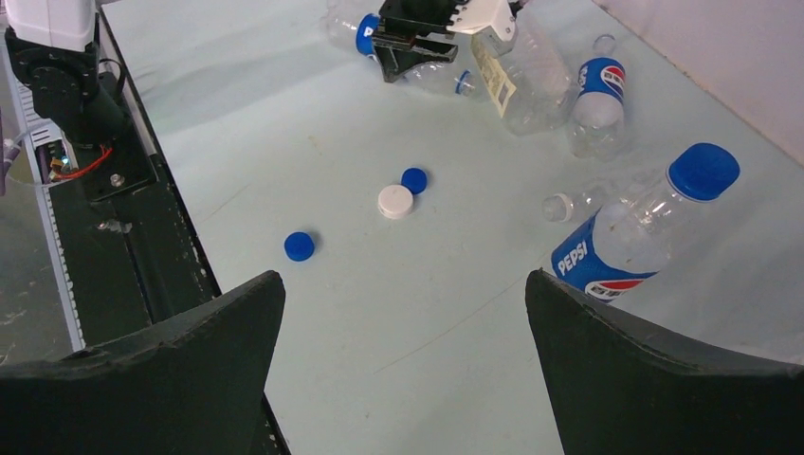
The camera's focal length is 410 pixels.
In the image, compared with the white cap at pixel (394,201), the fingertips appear lower.
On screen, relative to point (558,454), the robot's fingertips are higher.
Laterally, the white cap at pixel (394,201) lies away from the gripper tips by 1.1 cm left.
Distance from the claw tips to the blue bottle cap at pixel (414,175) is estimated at 34.0 cm.
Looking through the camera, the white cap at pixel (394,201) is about 46.1 cm away.
